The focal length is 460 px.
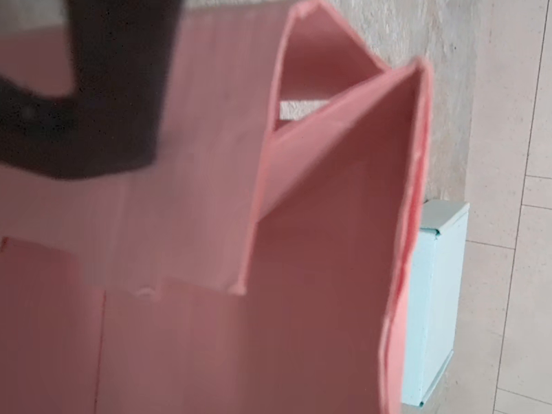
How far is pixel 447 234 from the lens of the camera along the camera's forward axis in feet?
1.226

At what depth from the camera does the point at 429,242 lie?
0.351 m

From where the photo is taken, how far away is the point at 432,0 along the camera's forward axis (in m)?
0.375

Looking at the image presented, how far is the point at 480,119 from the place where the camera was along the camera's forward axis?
0.574 m

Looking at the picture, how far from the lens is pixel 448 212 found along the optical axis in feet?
1.276

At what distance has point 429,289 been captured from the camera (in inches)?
14.10

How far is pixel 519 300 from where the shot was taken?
598 mm

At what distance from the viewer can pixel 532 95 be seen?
1.741 feet

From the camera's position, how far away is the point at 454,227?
15.41 inches
